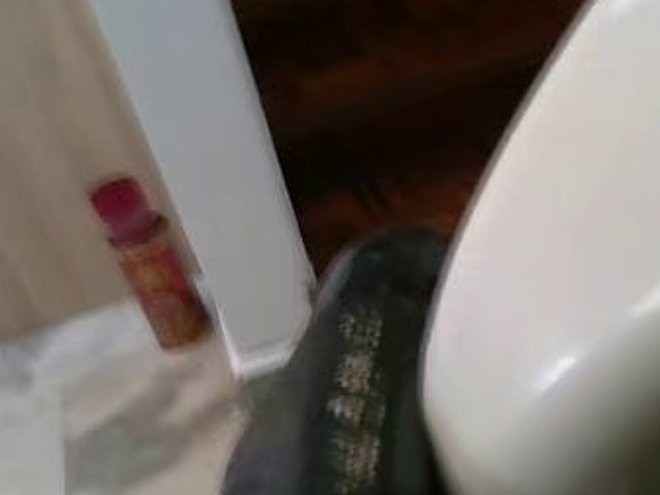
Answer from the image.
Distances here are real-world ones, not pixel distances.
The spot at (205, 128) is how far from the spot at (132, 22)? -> about 14.3 centimetres
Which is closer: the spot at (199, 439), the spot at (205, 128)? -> the spot at (205, 128)
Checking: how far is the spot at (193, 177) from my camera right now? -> about 100.6 centimetres
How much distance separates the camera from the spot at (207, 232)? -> about 104.8 centimetres
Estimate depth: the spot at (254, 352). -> about 116.8 centimetres
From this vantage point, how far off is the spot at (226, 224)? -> about 104.6 centimetres
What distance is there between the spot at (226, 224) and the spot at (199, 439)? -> about 35.9 centimetres
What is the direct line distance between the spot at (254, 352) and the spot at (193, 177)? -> about 29.5 centimetres
